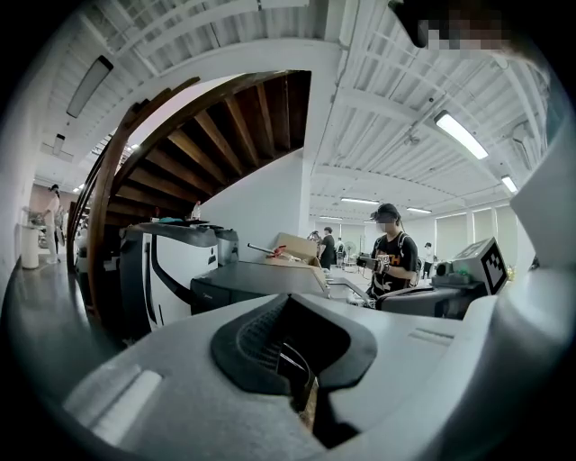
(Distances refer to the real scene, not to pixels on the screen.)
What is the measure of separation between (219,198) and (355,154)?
248.0 cm

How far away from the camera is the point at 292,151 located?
1.990m

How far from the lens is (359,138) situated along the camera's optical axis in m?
1.727

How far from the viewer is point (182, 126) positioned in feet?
2.828

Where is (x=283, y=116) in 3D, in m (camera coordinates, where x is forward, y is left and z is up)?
(1.307, 0.034, 1.277)

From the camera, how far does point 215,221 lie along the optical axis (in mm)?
1960

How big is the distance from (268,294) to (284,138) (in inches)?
76.77

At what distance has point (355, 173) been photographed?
267.6 centimetres

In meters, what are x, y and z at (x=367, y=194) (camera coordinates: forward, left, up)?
(3.800, -2.513, 1.039)

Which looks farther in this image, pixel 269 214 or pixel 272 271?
pixel 269 214

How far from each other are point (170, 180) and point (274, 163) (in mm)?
1493

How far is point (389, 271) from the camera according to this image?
3.151 ft

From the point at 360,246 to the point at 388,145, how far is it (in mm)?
4763

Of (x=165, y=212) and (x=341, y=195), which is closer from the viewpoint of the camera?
(x=165, y=212)

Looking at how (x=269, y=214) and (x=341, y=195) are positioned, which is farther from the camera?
(x=341, y=195)

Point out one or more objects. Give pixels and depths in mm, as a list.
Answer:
- brown wooden staircase [226, 126]: 1129 mm

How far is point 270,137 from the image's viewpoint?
153.6 cm

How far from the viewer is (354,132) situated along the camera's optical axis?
1.643 meters
